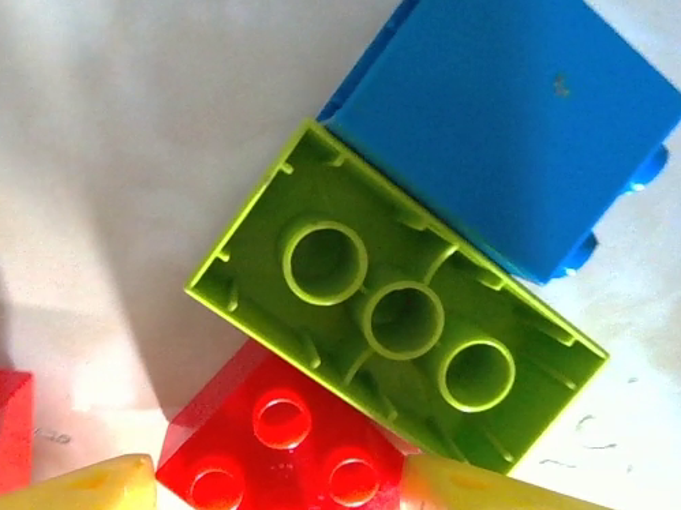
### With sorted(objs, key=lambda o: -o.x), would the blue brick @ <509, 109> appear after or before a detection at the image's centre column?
before

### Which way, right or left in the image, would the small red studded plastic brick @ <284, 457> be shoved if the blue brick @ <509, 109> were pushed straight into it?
left

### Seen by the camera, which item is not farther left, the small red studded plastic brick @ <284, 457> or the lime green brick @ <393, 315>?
the lime green brick

